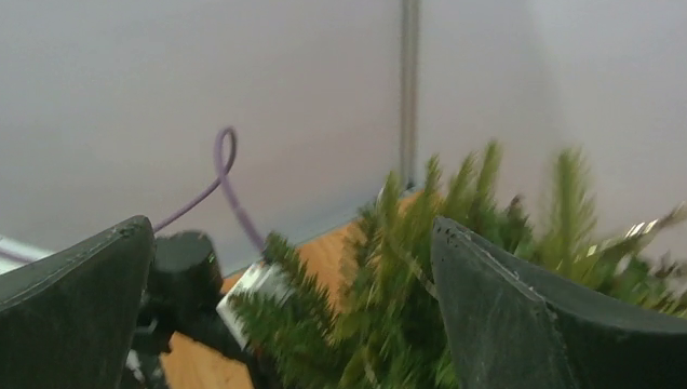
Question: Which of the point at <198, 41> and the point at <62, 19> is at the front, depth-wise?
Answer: The point at <62, 19>, by the look of it.

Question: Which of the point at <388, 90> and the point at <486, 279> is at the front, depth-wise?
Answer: The point at <486, 279>, by the look of it.

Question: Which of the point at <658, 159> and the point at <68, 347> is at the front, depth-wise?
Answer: The point at <68, 347>, by the look of it.

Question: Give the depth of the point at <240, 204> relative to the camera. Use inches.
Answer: Estimated at 38.0 in.

